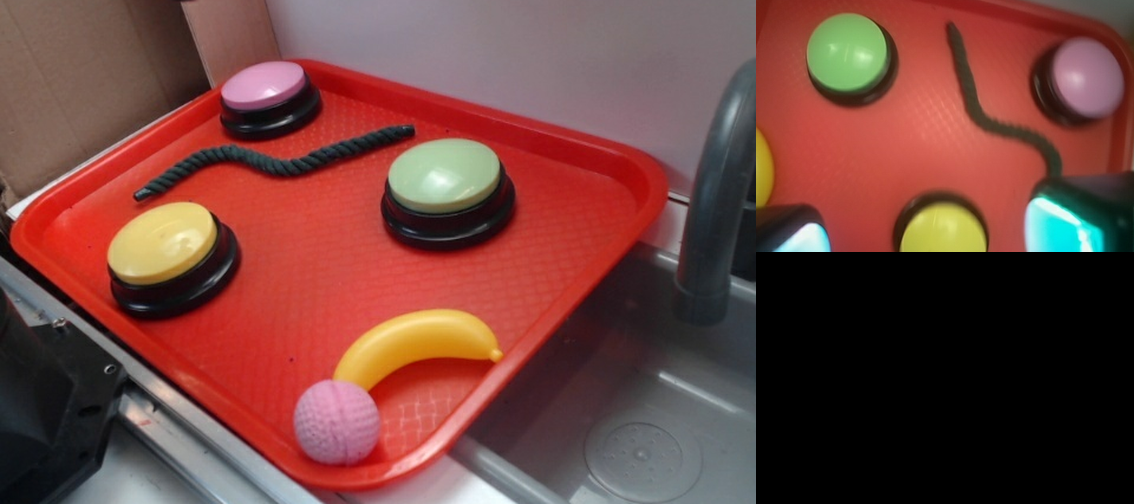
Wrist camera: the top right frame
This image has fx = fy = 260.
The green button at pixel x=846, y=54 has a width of seven centimetres.
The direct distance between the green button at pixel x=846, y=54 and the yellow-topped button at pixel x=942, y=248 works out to eighteen centimetres.
